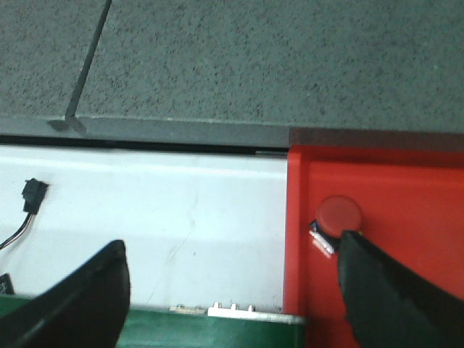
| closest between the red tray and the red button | red button |
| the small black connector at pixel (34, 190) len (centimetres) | 3.7 |
